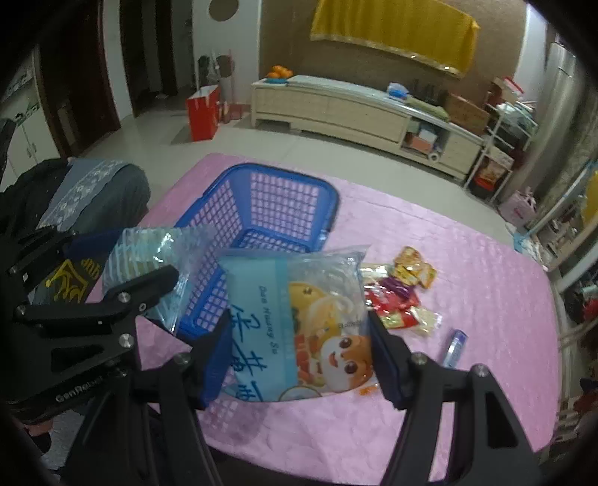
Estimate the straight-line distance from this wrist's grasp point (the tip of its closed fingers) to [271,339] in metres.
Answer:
0.03

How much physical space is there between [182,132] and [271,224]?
1828mm

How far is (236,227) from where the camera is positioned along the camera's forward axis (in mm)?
404

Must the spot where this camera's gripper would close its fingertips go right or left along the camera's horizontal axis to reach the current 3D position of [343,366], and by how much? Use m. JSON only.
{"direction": "right", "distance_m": 0.018}

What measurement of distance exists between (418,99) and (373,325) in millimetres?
1811

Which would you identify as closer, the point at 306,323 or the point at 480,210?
the point at 306,323

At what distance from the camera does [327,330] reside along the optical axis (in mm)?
100

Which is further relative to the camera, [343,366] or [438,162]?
[438,162]

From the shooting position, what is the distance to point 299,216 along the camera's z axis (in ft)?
1.25

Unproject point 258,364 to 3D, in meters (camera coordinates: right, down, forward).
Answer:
(-0.020, 0.051, 0.096)

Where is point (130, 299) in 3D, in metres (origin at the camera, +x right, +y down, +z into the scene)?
(-0.083, 0.023, 0.088)

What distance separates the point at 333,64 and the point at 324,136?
653 millimetres

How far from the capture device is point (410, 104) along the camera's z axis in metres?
1.18

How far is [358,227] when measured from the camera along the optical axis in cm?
45.7

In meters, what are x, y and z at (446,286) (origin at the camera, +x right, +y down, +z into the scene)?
(0.292, 0.066, 0.389)

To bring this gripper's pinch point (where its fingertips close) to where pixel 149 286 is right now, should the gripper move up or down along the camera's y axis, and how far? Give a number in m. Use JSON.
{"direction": "up", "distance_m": 0.018}

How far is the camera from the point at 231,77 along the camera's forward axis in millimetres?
1539

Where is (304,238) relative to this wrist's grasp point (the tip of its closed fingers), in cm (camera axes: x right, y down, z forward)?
(0.6, -6.3, 28.1)

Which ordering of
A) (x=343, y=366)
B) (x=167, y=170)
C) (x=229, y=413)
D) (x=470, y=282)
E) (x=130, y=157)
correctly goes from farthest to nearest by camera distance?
(x=130, y=157)
(x=167, y=170)
(x=470, y=282)
(x=229, y=413)
(x=343, y=366)

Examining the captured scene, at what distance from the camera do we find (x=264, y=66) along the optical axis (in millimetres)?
1481

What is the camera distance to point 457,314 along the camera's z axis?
0.35 meters

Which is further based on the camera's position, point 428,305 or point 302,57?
point 302,57

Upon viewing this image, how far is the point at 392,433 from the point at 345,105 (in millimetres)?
1677

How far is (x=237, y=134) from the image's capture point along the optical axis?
1559 millimetres

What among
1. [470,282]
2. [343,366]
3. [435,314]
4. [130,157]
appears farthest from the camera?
[130,157]

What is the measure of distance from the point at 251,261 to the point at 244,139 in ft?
5.50

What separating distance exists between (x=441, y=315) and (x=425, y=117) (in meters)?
1.44
